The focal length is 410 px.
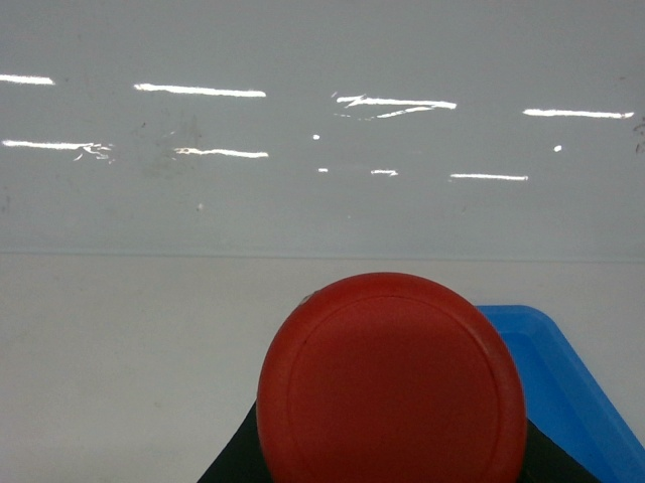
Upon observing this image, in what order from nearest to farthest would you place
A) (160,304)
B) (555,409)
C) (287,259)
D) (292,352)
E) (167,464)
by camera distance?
(292,352), (167,464), (555,409), (160,304), (287,259)

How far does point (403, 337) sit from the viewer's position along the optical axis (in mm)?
67

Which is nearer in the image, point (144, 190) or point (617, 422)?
point (617, 422)

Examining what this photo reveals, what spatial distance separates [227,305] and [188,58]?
34.6 centimetres

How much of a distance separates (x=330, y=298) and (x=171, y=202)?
0.599 meters

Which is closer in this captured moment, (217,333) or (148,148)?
(217,333)

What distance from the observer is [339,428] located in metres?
0.063

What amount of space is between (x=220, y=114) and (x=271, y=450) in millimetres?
588

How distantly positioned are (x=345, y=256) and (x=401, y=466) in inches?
23.50

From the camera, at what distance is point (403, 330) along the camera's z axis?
0.220 feet

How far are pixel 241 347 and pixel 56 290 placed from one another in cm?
27.4

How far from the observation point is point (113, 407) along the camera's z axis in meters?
0.421

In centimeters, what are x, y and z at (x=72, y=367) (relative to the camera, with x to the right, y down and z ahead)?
(-29.5, 13.3, 45.3)

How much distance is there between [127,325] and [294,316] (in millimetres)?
512

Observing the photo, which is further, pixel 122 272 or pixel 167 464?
pixel 122 272

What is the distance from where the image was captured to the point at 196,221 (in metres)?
0.622

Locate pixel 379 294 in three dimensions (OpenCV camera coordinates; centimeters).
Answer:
(0.8, 0.7, 6.8)

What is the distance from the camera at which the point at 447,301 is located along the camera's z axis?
0.223 feet

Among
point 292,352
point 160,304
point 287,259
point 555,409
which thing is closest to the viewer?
point 292,352

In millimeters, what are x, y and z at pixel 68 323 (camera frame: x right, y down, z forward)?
(-331, 91, 500)

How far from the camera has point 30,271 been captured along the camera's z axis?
56.4 centimetres

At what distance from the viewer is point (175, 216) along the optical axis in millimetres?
617

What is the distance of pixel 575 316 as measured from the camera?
0.588 m
